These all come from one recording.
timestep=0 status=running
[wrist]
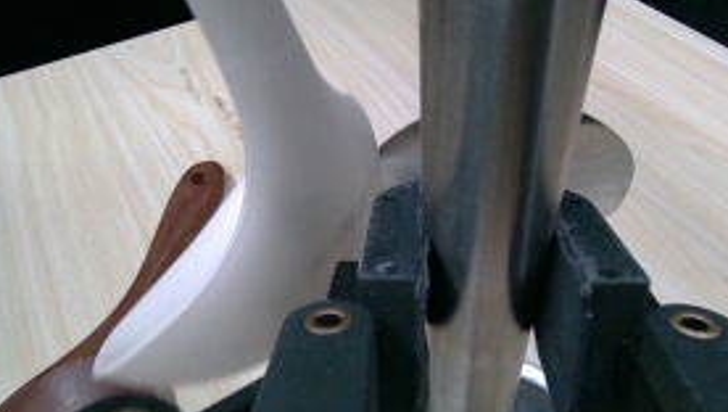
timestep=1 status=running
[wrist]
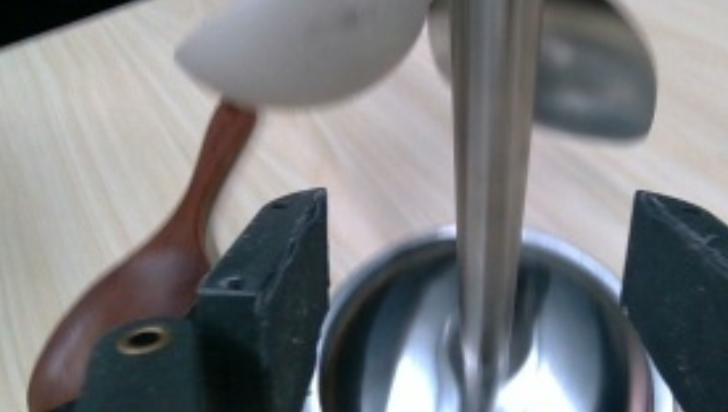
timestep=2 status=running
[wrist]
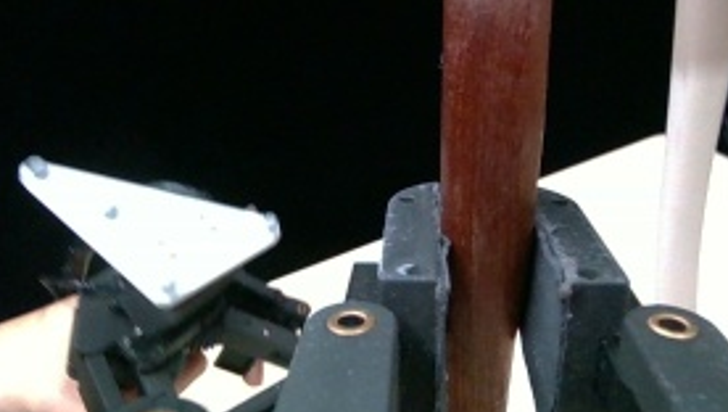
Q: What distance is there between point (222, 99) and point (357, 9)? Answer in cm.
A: 27.9 centimeters
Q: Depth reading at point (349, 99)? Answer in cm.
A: 107.4 centimeters
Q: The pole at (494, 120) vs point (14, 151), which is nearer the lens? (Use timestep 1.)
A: The pole at (494, 120)
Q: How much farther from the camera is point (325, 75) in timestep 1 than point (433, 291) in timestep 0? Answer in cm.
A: 8.8 centimeters
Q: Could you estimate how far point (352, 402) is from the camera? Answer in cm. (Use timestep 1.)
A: 22.9 centimeters
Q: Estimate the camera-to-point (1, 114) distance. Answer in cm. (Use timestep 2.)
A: 89.3 centimeters
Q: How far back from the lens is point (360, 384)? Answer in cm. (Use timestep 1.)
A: 23.3 centimeters
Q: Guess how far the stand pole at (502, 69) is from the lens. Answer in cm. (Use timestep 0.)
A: 5.7 centimeters
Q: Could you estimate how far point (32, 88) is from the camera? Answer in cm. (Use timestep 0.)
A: 41.2 centimeters
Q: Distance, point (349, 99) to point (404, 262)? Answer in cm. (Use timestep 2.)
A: 101.4 centimeters
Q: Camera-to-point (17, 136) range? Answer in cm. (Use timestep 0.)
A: 37.8 centimeters
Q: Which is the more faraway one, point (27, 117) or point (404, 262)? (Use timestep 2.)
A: Point (27, 117)
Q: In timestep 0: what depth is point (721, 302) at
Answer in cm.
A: 25.8 centimeters
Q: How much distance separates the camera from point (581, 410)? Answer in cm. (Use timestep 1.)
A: 21.3 centimeters
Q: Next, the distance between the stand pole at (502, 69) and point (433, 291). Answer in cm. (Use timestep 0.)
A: 4.0 centimeters
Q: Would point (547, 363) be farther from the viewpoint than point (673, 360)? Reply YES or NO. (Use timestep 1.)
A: YES
